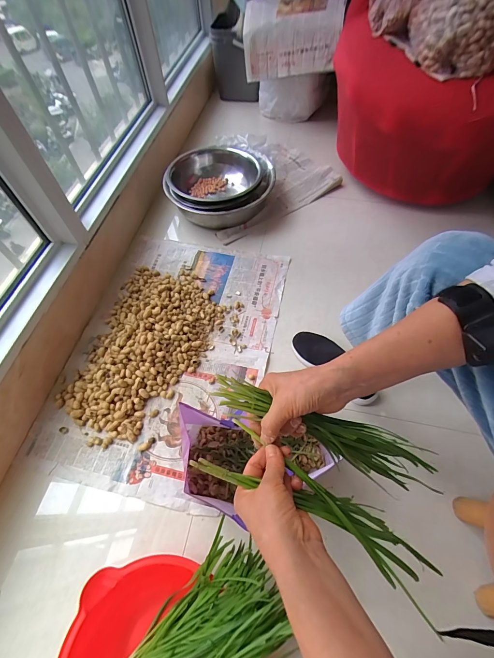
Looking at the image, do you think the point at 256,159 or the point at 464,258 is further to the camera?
the point at 256,159

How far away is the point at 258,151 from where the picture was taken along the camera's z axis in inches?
43.11

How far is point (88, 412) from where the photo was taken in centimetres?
76.1

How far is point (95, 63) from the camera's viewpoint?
959mm

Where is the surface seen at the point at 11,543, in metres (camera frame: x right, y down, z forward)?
(-0.502, 0.457, 0.653)

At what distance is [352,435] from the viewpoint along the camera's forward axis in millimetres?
357

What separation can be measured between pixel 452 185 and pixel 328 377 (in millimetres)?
1040

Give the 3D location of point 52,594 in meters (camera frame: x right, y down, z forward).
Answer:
(-0.386, 0.528, 0.609)

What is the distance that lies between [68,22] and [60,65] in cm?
11.6

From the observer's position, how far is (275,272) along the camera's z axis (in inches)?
38.73

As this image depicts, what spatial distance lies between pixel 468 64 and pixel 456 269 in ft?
2.632

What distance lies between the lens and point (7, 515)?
0.676 m

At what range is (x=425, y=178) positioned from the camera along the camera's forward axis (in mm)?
978

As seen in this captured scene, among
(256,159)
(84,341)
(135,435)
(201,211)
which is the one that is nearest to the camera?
(135,435)

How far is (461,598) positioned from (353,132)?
3.750 feet

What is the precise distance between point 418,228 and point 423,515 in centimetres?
92.4

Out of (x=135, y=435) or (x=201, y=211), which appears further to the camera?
(x=201, y=211)

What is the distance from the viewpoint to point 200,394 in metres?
0.785

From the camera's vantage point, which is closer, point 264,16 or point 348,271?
point 348,271

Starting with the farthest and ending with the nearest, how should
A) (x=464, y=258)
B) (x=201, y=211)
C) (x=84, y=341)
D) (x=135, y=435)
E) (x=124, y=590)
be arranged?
(x=201, y=211) > (x=84, y=341) > (x=135, y=435) > (x=124, y=590) > (x=464, y=258)

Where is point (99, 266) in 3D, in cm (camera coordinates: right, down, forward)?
(-44.4, -18.7, 92.5)

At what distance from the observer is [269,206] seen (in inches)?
44.32

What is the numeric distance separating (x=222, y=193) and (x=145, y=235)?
32.3 centimetres
